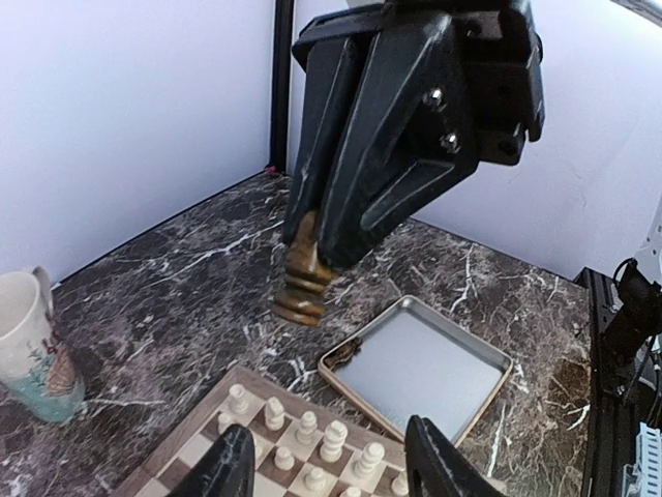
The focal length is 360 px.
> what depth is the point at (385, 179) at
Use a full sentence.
Relative to the camera, the point at (385, 179) sits at a depth of 12.6 centimetres.
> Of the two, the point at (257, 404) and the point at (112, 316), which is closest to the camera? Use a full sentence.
Out of the point at (257, 404) and the point at (112, 316), closest to the camera is the point at (257, 404).
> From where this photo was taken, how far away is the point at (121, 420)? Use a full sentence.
Along the camera's viewing axis, the point at (121, 420) is 28.8 centimetres out.
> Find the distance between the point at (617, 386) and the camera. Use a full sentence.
Measured from the camera, the point at (617, 386) is 33.0 centimetres away.
